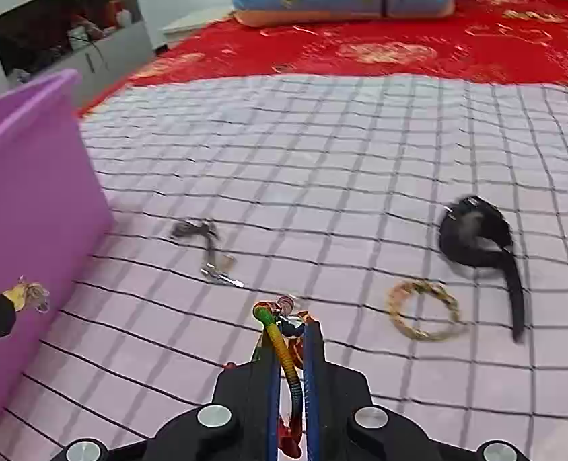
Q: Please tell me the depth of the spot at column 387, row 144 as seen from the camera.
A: 51.2 centimeters from the camera.
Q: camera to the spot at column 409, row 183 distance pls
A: Approximately 44.1 centimeters.
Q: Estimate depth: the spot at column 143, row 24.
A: Estimated at 221.3 centimeters.
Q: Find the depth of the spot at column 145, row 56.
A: 229.6 centimeters, roughly.
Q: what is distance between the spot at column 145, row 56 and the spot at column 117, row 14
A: I'd say 33.1 centimeters.
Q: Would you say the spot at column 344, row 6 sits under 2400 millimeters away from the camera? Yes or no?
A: Yes
